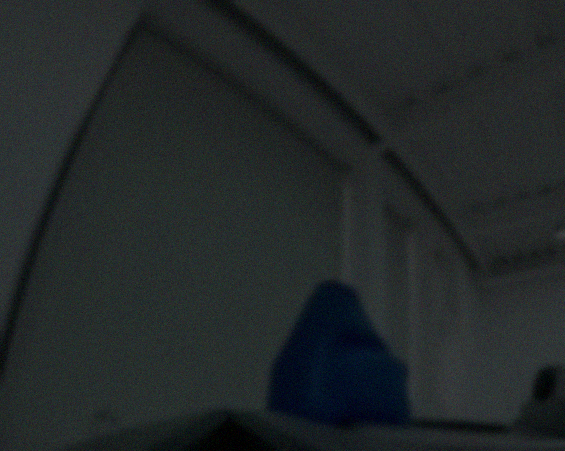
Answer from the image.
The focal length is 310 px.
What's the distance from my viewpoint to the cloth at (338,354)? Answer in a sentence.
The camera sees the cloth at (338,354) at a depth of 0.4 feet.
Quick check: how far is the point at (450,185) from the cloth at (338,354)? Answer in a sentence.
The Euclidean distance from the point at (450,185) to the cloth at (338,354) measures 10.1 feet.
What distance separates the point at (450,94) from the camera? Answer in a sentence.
From the lens, the point at (450,94) is about 6.0 feet away.
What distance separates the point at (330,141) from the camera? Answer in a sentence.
The point at (330,141) lies at roughly 6.6 feet from the camera.
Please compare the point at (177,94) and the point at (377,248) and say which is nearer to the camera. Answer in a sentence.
The nearer to the camera, of the point at (177,94) and the point at (377,248), is the point at (177,94).
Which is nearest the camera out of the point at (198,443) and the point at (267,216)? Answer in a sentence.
Depth-wise, of the point at (198,443) and the point at (267,216), the nearer is the point at (198,443).
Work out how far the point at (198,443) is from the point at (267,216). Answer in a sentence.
From the point at (198,443) to the point at (267,216) it is 4.6 feet.
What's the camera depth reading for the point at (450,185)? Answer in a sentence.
The distance from the camera to the point at (450,185) is 9.1 feet.
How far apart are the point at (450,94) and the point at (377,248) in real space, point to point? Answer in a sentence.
The segment joining the point at (450,94) and the point at (377,248) has a length of 3.6 feet.
